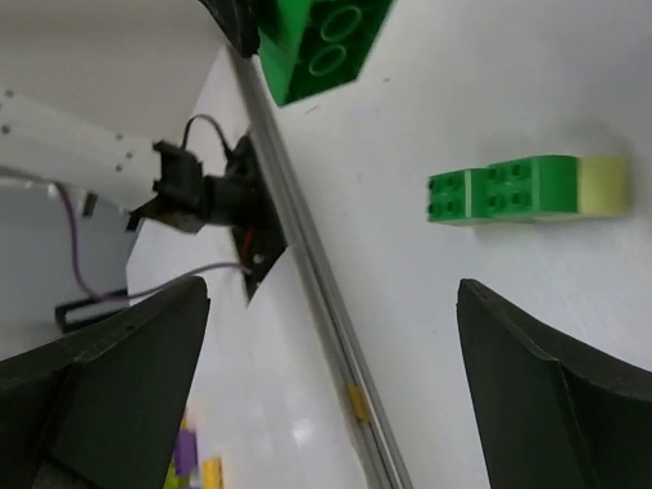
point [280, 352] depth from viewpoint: 56.6 cm
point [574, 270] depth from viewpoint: 29.5 cm
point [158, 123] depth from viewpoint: 86.3 cm
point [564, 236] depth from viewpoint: 30.2 cm
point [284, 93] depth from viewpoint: 14.9 cm
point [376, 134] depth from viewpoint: 46.0 cm
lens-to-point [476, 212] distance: 30.3 cm
